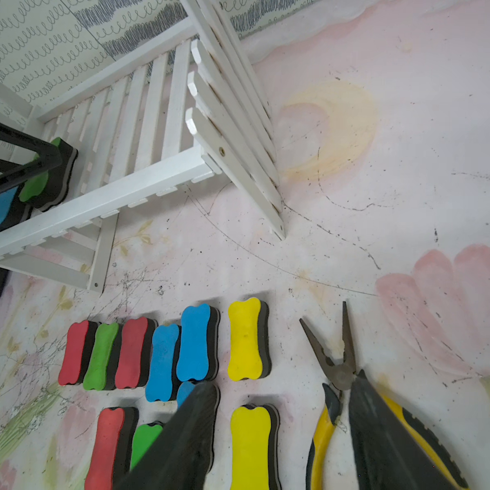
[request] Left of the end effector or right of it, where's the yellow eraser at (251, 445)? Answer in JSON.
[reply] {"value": "left"}
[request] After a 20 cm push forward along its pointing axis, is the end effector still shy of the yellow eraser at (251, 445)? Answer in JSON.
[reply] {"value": false}
